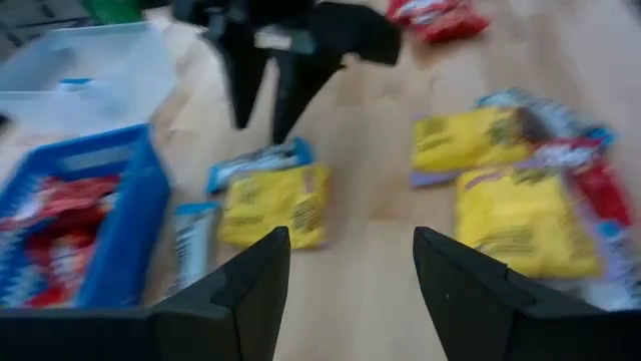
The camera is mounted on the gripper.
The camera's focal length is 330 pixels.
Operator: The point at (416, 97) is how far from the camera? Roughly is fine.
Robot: Estimated at 29 cm.
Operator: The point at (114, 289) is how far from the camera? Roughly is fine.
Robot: Estimated at 19 cm.
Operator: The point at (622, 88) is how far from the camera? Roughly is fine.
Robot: Estimated at 25 cm.
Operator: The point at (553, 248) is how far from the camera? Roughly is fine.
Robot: Estimated at 16 cm.
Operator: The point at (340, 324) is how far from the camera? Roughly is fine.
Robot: Estimated at 19 cm.
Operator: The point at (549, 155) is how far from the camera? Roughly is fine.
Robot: Estimated at 20 cm.
